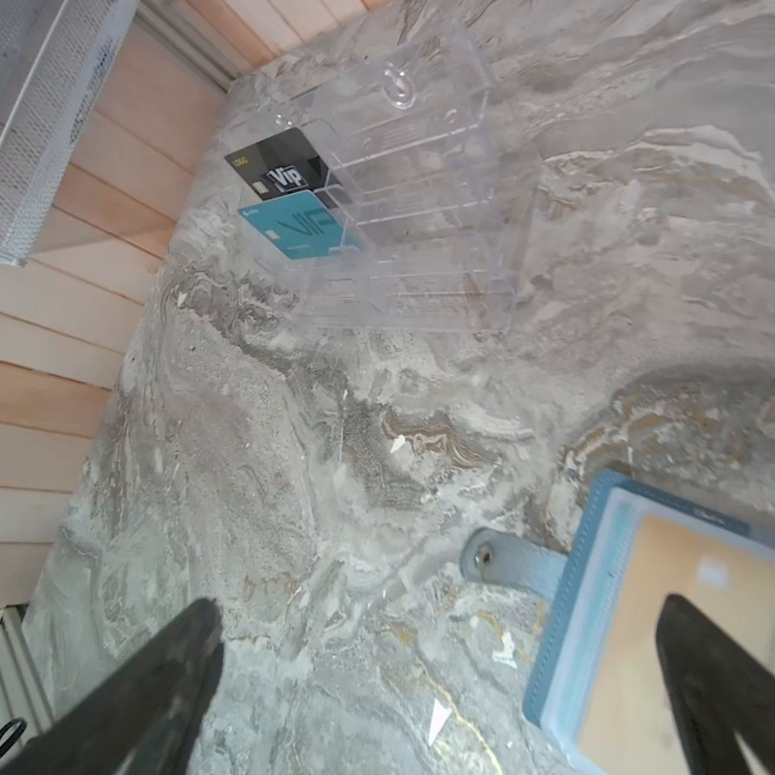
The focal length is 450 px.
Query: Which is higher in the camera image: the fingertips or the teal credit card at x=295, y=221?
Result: the teal credit card at x=295, y=221
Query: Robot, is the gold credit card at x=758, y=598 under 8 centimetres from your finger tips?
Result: no
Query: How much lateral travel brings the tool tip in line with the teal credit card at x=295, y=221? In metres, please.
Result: 0.092 metres left
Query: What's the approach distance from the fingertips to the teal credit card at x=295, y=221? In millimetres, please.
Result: 256 millimetres
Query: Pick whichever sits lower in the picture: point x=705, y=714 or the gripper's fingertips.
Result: point x=705, y=714
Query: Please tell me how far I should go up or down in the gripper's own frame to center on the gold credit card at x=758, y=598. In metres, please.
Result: 0.047 metres down
